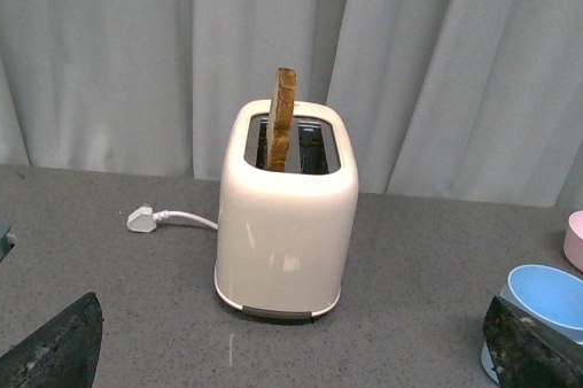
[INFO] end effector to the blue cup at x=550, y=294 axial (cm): 25.9
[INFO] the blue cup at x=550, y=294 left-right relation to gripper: right
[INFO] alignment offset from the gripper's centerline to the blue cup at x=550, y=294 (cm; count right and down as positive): (27.5, 20.2)
